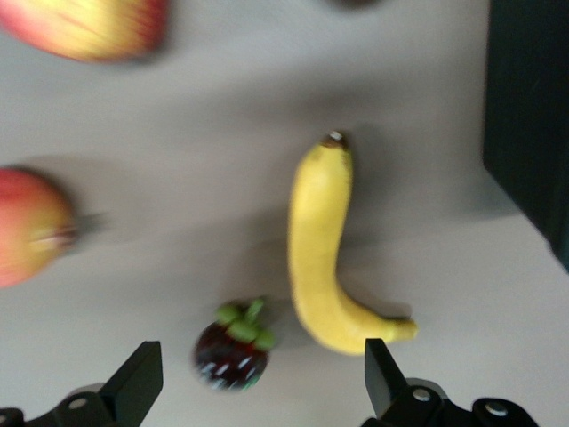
> How far is the spot at pixel (187, 359) from me, looking through this camera?
1) 123 centimeters
2) 34 centimeters
3) 65 centimeters
2
> How far is the dark mangosteen at (233, 350) from me, looking through this camera?
1) 16 centimeters
2) 27 centimeters
2
> How far is the spot at pixel (240, 241) from me, looking through this camera?
1) 15 centimeters
2) 27 centimeters
2
> How far is the spot at pixel (245, 222) from me, looking through this camera?
1) 49 centimeters
2) 26 centimeters
2
> How far is the spot at pixel (290, 326) from me, looking through this camera?
1) 31 centimeters
2) 12 centimeters
3) 19 centimeters
1
